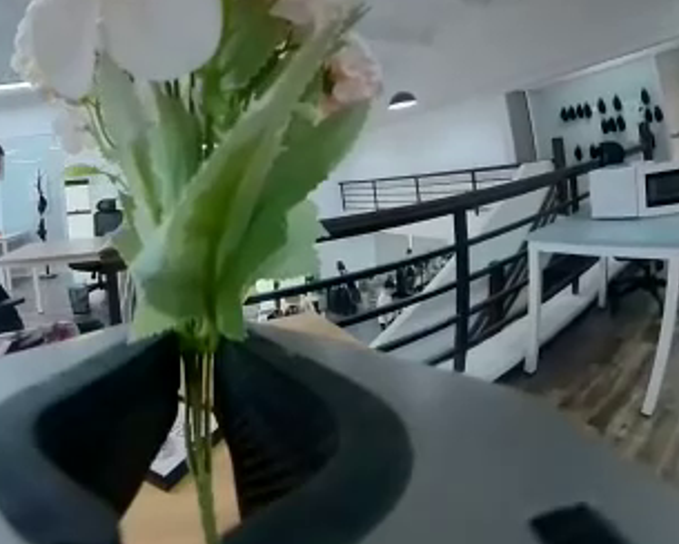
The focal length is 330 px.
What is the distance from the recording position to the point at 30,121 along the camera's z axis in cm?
336.5

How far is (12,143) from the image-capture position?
10.755ft

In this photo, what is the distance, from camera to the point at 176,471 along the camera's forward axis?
463mm

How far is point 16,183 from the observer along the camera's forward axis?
136.70 inches

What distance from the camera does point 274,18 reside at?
0.071 meters

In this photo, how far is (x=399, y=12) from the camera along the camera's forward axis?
462.6 cm

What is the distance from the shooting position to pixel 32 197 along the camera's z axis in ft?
12.047
